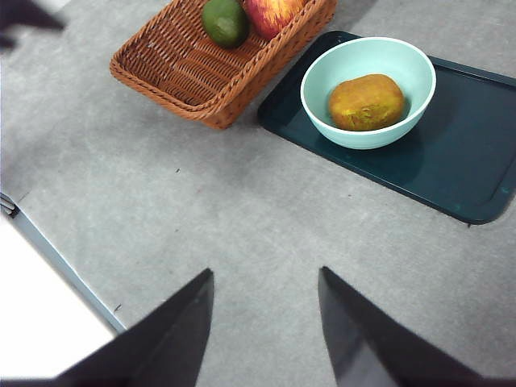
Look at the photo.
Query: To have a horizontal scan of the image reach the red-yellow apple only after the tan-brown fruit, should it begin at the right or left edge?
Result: right
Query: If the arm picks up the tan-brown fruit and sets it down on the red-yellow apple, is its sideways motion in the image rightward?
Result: no
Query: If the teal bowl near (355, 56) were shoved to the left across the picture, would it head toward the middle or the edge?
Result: the middle
